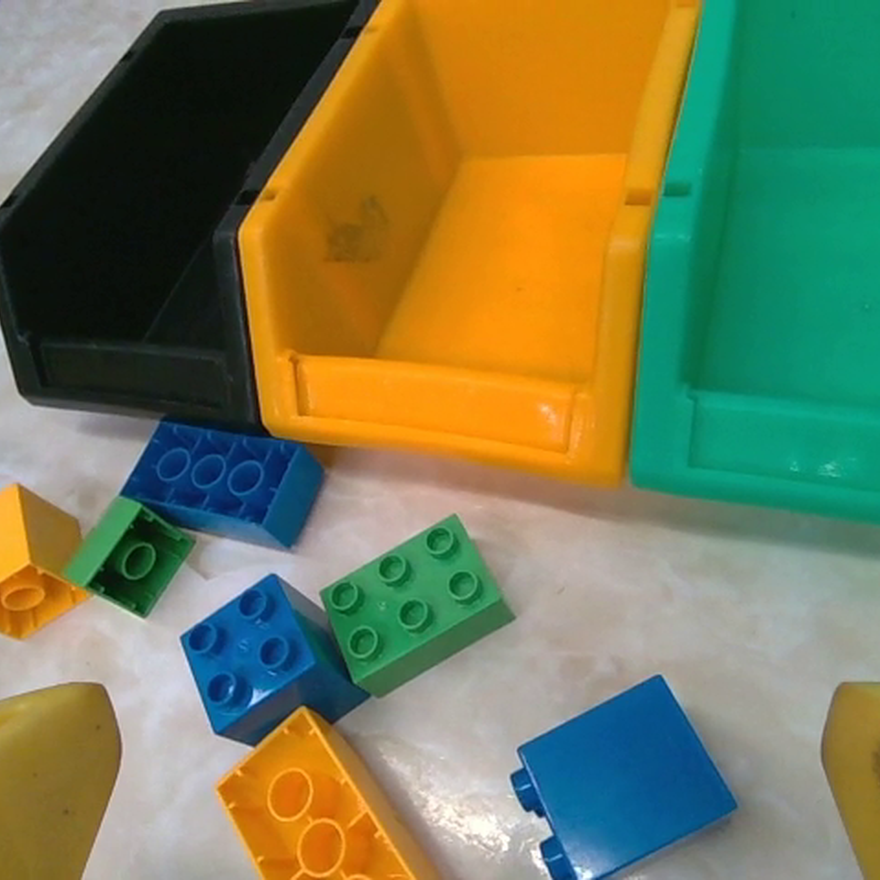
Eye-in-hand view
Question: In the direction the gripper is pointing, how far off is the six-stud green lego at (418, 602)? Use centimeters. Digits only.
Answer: 9.6

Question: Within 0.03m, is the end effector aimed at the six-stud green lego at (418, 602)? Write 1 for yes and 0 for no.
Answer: 0

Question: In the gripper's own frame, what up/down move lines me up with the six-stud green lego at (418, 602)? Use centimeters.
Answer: 5.5 down

